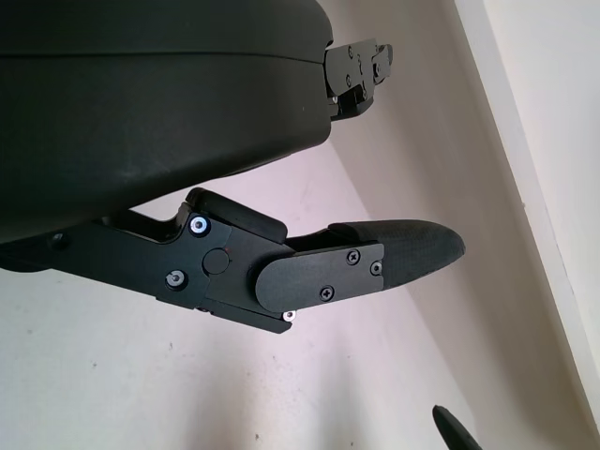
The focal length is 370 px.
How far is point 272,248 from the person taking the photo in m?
0.082
